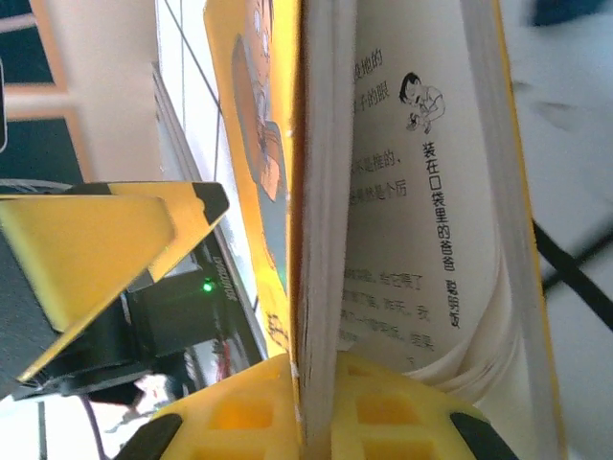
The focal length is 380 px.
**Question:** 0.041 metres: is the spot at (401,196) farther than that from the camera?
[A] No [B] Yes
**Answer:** B

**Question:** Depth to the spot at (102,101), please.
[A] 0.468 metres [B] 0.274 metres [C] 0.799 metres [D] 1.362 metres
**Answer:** A

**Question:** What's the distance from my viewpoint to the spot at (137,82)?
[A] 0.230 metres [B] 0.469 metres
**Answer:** B

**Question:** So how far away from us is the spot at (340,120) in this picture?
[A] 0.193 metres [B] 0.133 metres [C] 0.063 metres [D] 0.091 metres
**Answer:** C

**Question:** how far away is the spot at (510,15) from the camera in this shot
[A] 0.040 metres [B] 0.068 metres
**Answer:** B

